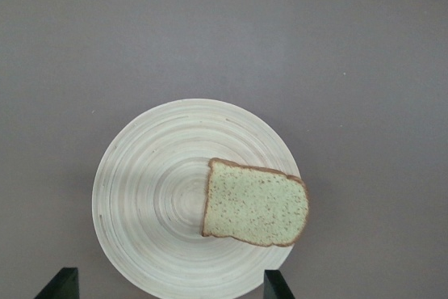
Teleop here, how wide is the bread so I can set the jaws? Give it in centimeters. 14.0 cm
Find the real distance, not the image one, between the plate at pixel [151, 179] and the bread at pixel [257, 205]. Give it in centimeters. 15.7 cm
Along the viewing direction, how far away is the plate? Give it in centimeters. 46.4 cm
